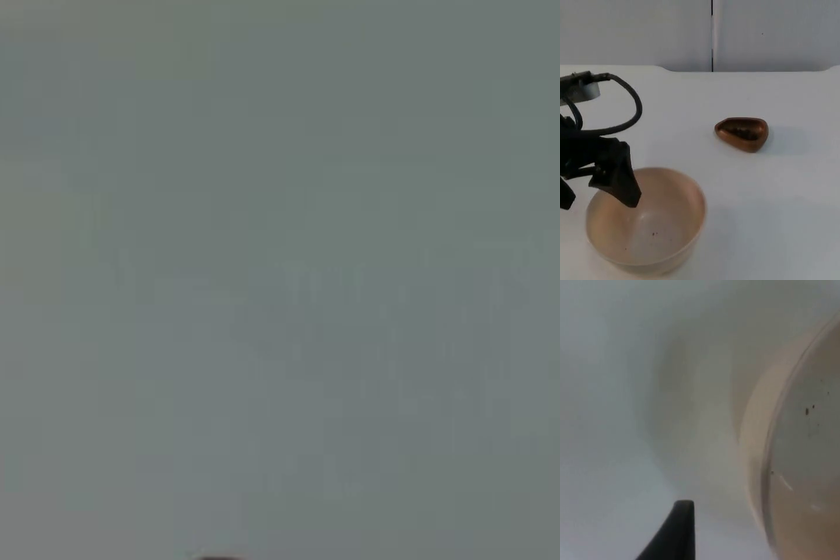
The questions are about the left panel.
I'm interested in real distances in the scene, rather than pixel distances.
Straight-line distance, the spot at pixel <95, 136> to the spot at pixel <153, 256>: seven centimetres.
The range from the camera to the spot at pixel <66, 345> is forty-eight centimetres.
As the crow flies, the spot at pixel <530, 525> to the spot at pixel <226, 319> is twelve centimetres.
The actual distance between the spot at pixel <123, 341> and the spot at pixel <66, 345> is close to two centimetres.
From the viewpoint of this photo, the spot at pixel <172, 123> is fifty-five centimetres away.
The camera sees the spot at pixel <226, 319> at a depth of forty-nine centimetres.
